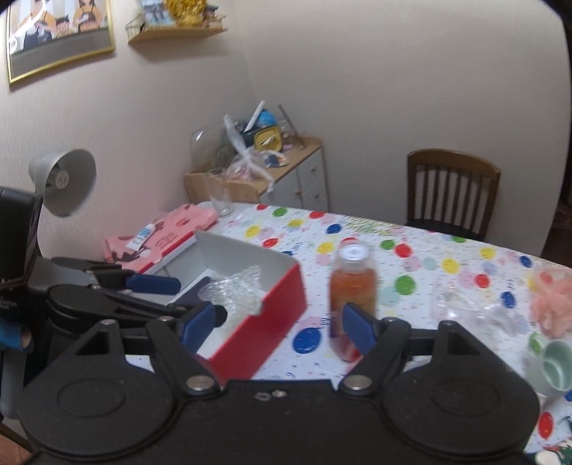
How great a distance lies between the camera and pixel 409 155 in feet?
3.330

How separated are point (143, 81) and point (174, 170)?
0.369 m

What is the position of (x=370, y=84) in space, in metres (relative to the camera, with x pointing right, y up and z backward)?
(0.392, 0.690, -0.960)

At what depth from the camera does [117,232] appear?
0.765 meters

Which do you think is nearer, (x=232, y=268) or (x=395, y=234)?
(x=232, y=268)

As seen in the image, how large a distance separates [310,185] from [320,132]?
0.950 ft

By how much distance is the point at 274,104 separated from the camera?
4.034ft

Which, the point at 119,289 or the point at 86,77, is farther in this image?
the point at 86,77

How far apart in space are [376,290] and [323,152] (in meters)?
1.105

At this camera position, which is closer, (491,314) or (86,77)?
(491,314)

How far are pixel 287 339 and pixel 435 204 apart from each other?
3.409 feet

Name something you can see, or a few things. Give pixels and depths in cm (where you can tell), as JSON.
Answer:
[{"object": "orange bottle", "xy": [352, 286], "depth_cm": 28.7}, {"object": "pink mesh puff", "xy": [552, 304]}, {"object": "mint cup", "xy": [552, 365]}, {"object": "purple sponge", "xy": [195, 288]}, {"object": "glass", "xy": [220, 197]}]

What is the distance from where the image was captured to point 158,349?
75 mm

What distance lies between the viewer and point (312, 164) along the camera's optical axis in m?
1.163

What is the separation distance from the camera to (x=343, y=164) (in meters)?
1.257

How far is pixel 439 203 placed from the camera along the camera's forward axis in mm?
1089

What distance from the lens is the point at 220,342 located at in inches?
16.81

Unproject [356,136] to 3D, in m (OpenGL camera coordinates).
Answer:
(0.355, 0.498, -1.136)
